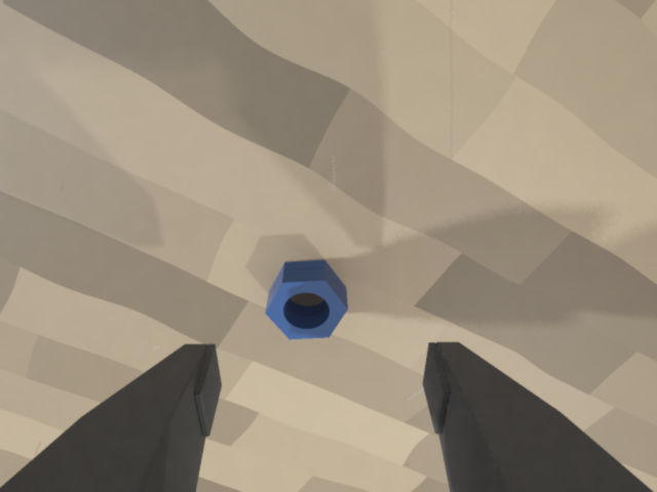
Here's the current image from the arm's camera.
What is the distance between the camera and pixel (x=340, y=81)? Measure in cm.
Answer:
13.6 centimeters or so.
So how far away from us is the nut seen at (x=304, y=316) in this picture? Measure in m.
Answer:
Roughly 0.173 meters.
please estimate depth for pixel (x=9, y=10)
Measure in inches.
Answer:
Estimated at 5.0 inches.
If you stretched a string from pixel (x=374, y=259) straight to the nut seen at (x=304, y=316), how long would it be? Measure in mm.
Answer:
roughly 34 millimeters
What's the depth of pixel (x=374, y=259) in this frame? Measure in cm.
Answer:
Close to 16.8 centimeters.
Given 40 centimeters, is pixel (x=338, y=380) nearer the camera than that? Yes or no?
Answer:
yes
